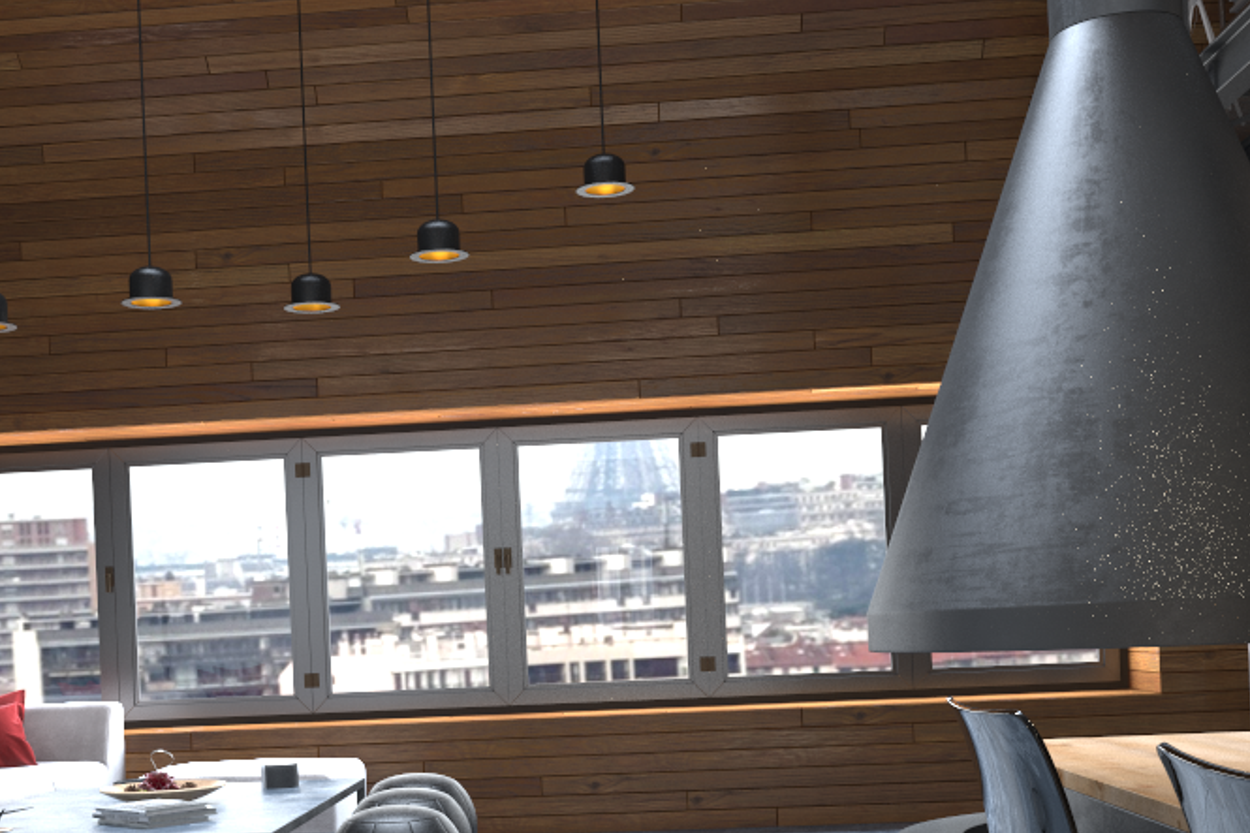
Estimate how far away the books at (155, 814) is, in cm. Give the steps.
Edges: (95, 818), (217, 809)
Real span ≈ 35.0 cm
Span in pixels = √((217 - 95)² + (818 - 809)²) = 122 px
Focal length ≈ 1670 px
Depth = focal length × real span / span in pixels = 1670 × 35.0 / 122 = 479.1 cm
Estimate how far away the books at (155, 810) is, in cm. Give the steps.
Edges: (93, 811), (216, 811)
Real span ≈ 35.0 cm
Span in pixels = 216 - 93 = 123 px
Depth = focal length × real span / span in pixels = 1670 × 35.0 / 123 = 475.2 cm
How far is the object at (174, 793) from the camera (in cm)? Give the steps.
Edges: (101, 788), (222, 786)
Real span ≈ 38.5 cm
Span in pixels = √((222 - 101)² + (788 - 786)²) = 121 px
Depth = focal length × real span / span in pixels = 1670 × 38.5 / 121 = 531.4 cm
